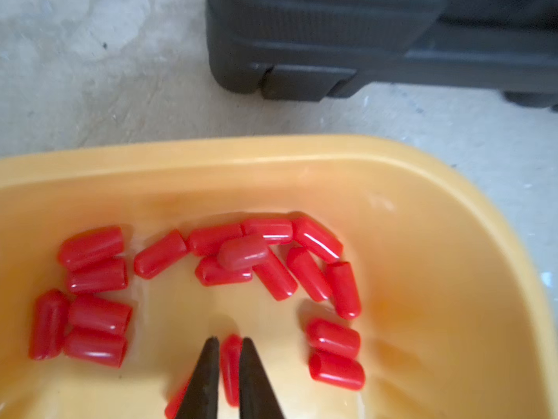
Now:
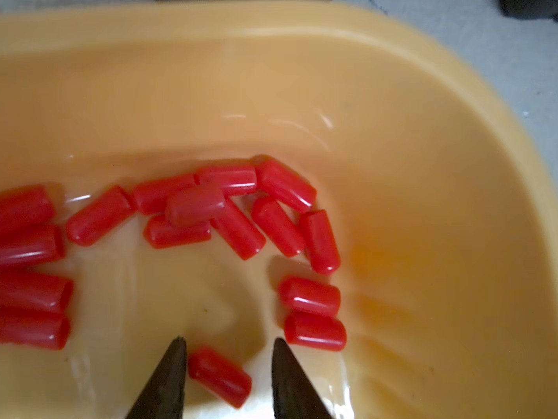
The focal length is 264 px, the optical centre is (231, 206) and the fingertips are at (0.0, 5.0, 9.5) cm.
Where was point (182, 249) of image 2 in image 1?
[226, 287]
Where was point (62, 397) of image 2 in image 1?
[114, 411]
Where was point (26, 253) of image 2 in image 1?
[99, 282]
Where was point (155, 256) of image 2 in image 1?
[203, 292]
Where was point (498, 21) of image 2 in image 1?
[502, 106]
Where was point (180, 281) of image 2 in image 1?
[221, 315]
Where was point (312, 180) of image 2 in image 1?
[339, 235]
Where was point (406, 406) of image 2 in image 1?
out of view
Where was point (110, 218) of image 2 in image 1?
[169, 257]
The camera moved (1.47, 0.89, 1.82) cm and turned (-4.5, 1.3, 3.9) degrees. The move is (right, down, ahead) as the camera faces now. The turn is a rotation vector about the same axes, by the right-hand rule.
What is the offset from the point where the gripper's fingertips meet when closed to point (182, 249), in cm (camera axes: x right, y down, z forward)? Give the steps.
Same point in image 1: (226, 287)
Lens distortion: small
Without the rotation = (226, 287) rotated by (4.5, -1.3, -3.9) degrees = (225, 265)
Shift in x = 225 - 182 = 43 px
Pixels from centre = 225 - 231 = -6 px
Depth = (focal length × move right - pixels from centre × move ahead) / shift = (264 × 1.47 - (-6) × 1.82) / 43 = (388.08 - (-10.92)) / 43 = 399 / 43 = 9.3 cm
Right of the camera = (x - centre x) × depth / focal length = (182 - 231) × 9.3 / 264 = -1.7 cm
Down from the camera = (y - centre y) × depth / focal length = (249 - 206) × 9.3 / 264 = 1.5 cm
Offset = (right, down, depth) - fingertips = (-1.7, 1.5, 9.3) - (0.0, 5.0, 9.5) = (-1.7, -3.5, -0.2) cm
Would the fingertips close on that exact spot? no
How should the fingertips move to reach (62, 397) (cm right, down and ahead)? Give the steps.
Same point in image 1: (114, 411)
Lens distortion: small
Without the rotation = (114, 411) rotated by (4.5, -1.3, -3.9) degrees = (127, 388)
Shift in x = 127 - 62 = 65 px
Pixels from centre = 127 - 231 = -104 px
Depth = (focal length × move right - pixels from centre × move ahead) / shift = (264 × 1.47 - (-104) × 1.82) / 65 = (388.08 - (-189.28)) / 65 = 577.36 / 65 = 8.9 cm
Right of the camera ≈ -5.7 cm
Down from the camera ≈ 6.0 cm
Offset = (right, down, depth) - fingertips = (-5.7, 6.0, 8.9) - (0.0, 5.0, 9.5) = (-5.7, 1.0, -0.6) cm
Would the fingertips close on that exact spot? no
